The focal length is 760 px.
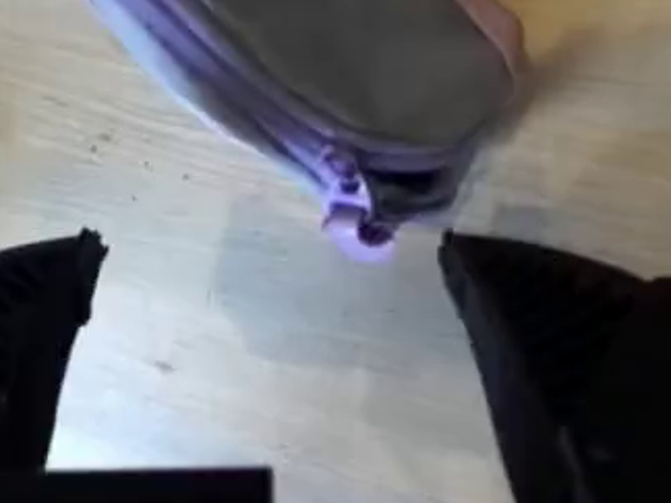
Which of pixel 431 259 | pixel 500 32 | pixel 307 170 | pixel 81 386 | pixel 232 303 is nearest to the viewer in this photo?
pixel 307 170

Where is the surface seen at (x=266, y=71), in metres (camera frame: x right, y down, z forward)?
(-0.017, -0.043, 0.178)

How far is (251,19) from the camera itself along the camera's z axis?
181mm

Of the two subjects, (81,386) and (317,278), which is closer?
(317,278)

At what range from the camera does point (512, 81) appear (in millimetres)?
233

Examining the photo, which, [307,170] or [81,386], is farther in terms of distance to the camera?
[81,386]

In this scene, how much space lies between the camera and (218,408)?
30.2 centimetres

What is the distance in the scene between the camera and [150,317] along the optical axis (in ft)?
1.002

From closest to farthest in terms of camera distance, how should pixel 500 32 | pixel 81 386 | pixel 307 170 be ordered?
pixel 307 170 < pixel 500 32 < pixel 81 386

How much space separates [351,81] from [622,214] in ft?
0.368

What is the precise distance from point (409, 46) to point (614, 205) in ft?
0.303

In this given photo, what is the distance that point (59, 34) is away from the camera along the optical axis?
0.299m

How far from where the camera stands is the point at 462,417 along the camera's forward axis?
0.276m

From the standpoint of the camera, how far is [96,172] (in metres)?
0.303

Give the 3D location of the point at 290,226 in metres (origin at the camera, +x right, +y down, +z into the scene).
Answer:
(-0.017, -0.009, 0.283)

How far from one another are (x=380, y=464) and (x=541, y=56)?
15.5 cm

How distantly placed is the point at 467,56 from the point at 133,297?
0.167 m

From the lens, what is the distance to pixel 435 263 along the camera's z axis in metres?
0.270

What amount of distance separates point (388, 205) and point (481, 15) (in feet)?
0.259

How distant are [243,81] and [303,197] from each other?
0.342ft

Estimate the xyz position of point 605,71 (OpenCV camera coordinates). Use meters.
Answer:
(0.085, -0.058, 0.247)

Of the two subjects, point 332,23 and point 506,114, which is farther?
point 506,114

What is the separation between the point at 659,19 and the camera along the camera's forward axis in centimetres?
24.1
